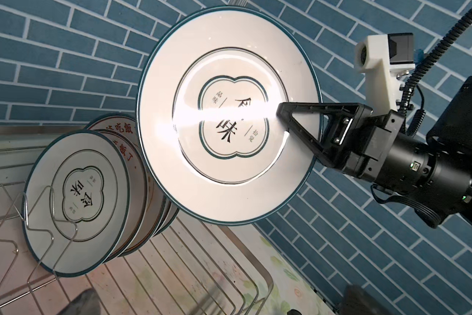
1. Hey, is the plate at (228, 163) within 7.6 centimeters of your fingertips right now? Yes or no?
No
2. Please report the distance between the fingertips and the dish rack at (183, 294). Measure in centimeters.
About 38.3 centimeters
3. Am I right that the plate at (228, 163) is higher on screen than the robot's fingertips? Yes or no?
Yes
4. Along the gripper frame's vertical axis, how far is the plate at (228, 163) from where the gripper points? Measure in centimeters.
3.0 centimeters down
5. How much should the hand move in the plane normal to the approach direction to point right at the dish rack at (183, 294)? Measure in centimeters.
5.9 centimeters to the left, then 30.6 centimeters down
